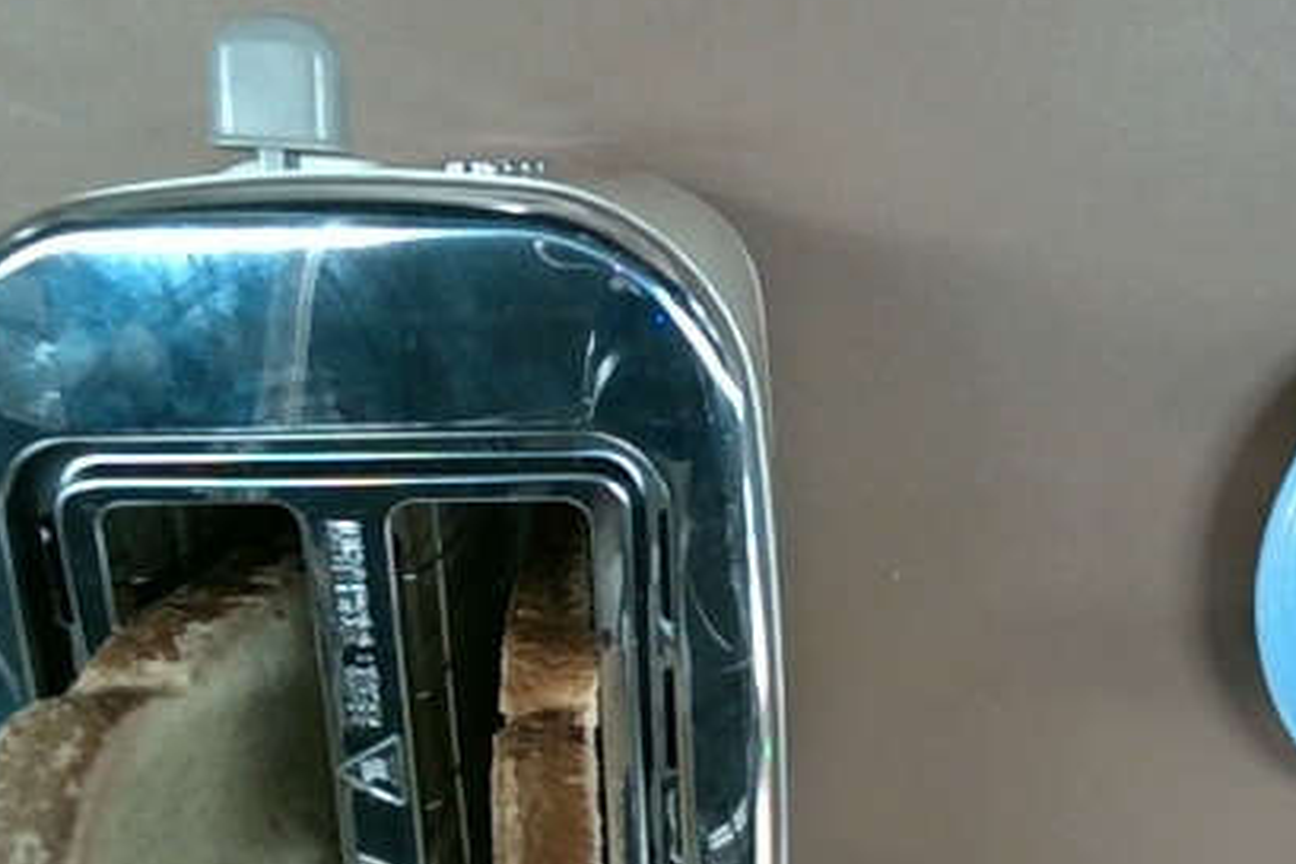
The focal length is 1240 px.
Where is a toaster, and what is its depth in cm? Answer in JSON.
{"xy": [316, 351], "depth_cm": 21.1}
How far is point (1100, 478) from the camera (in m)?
0.412
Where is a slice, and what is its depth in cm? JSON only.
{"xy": [541, 770], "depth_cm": 20.5}
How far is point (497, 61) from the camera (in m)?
0.370
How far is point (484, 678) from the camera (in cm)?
25.3
